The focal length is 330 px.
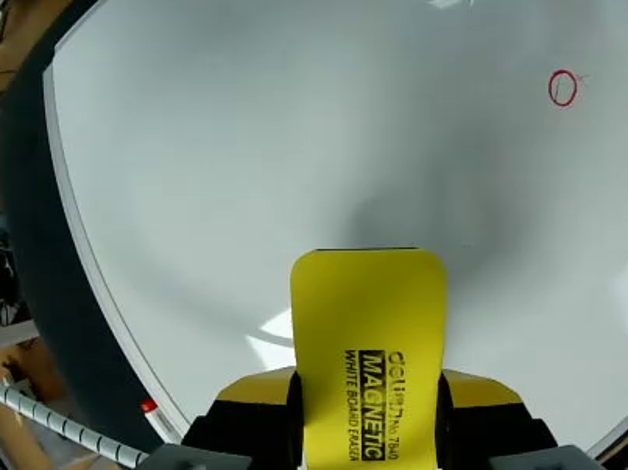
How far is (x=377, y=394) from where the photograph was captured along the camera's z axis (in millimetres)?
91

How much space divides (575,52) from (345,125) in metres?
0.175

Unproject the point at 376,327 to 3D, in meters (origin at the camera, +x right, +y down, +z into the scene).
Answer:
(0.018, 0.027, 0.092)

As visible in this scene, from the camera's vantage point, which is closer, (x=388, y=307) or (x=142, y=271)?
(x=388, y=307)

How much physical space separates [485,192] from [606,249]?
0.097 m

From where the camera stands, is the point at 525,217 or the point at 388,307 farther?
the point at 525,217

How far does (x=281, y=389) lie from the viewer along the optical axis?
0.088 m

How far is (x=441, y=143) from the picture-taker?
6.50 inches

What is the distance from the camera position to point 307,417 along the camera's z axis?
9.5 centimetres

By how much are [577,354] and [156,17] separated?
0.393 meters

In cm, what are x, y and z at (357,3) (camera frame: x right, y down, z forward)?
(2.2, -14.9, 17.2)

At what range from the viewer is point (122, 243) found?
200 mm

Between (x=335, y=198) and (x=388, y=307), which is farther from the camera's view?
(x=335, y=198)

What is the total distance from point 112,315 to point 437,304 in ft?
0.723

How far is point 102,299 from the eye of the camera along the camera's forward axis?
0.673 feet

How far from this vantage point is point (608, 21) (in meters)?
0.137

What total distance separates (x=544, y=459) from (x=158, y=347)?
218 mm

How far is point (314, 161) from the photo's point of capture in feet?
0.580

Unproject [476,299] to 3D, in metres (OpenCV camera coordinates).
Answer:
(0.088, 0.036, 0.163)

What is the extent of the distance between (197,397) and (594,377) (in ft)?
0.894

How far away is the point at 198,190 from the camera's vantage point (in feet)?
0.620
